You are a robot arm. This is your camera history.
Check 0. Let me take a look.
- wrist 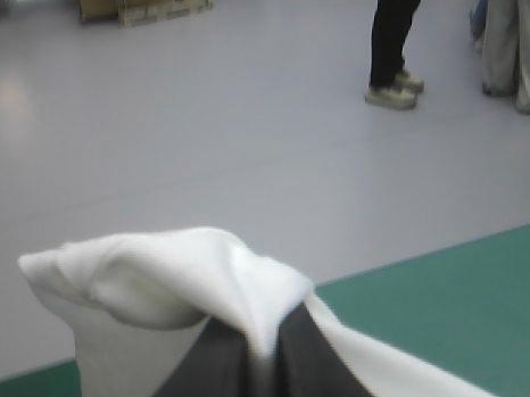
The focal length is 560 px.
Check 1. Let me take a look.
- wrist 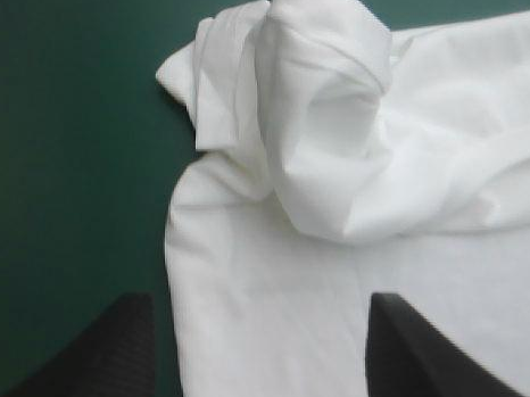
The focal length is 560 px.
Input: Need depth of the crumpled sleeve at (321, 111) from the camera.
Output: Roughly 1 foot.
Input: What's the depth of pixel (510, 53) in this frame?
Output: It's about 1 foot away.
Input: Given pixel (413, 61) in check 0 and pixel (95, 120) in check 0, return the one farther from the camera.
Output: It would be pixel (413, 61) in check 0.
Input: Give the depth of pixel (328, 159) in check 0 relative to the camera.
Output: 8 feet from the camera.
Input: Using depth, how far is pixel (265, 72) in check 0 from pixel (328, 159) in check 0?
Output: My estimate is 3 feet.
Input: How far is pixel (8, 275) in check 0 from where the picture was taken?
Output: Somewhere near 7 feet.
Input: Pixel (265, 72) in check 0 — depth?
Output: The camera is 11 feet from pixel (265, 72) in check 0.
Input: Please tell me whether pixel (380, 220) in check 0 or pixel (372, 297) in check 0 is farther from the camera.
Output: Pixel (380, 220) in check 0 is more distant.
